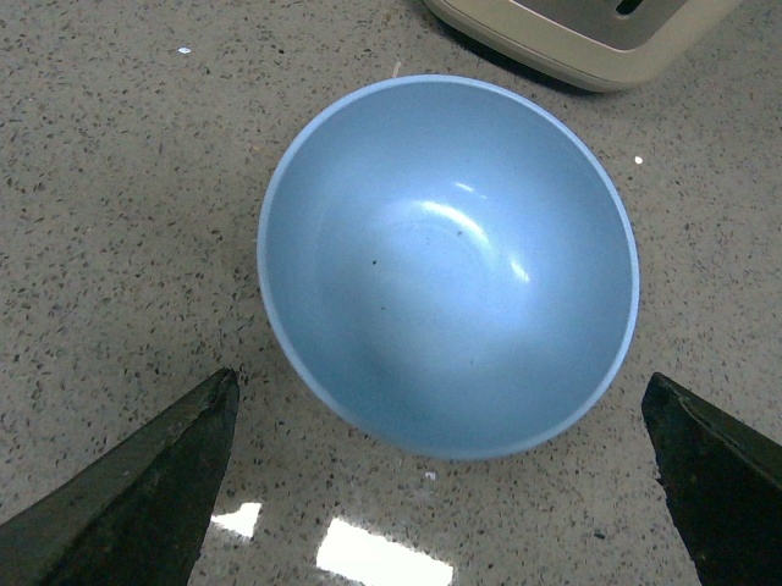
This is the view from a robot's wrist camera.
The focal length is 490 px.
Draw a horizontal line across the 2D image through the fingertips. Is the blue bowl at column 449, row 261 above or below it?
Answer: above
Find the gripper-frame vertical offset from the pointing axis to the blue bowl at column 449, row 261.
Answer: 2.8cm down
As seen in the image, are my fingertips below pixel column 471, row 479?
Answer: no
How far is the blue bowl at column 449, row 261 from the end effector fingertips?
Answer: 12.5cm
